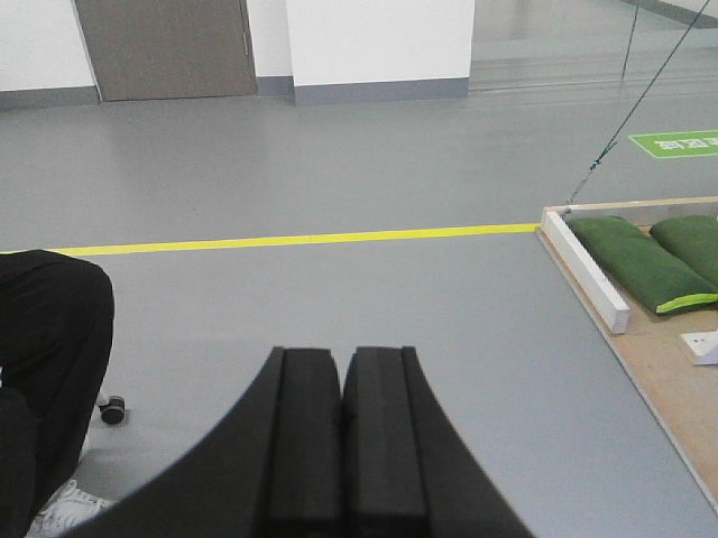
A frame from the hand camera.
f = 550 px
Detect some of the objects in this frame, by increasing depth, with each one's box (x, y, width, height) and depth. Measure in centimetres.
- white sneaker: [26, 480, 87, 58], 99.8 cm
- wooden board tray: [538, 197, 180, 314], 122.2 cm
- black caster wheel: [99, 396, 27, 29], 124.9 cm
- white block: [681, 332, 37, 33], 128.8 cm
- white block: [541, 211, 89, 123], 137.0 cm
- green fabric cushion: [568, 216, 150, 99], 144.6 cm
- green fabric cushion: [651, 215, 67, 71], 159.7 cm
- green floor sign: [628, 130, 90, 28], 240.8 cm
- brown door: [75, 0, 181, 101], 320.3 cm

